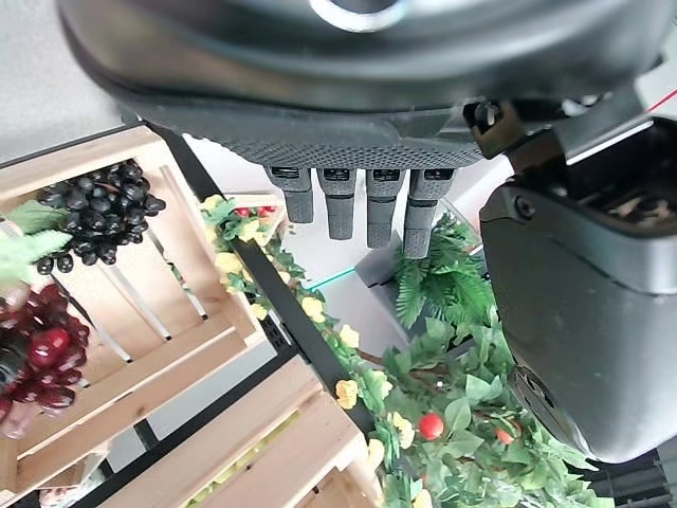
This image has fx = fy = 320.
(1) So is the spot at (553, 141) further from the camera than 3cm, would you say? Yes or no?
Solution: Yes
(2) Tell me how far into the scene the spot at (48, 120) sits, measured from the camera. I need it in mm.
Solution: 622mm
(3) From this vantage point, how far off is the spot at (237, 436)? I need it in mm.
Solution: 348mm
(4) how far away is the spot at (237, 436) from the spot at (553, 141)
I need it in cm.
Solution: 39.1cm
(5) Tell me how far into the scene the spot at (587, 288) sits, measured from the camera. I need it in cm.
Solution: 6.4cm
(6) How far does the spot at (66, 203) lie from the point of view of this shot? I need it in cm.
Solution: 39.1cm
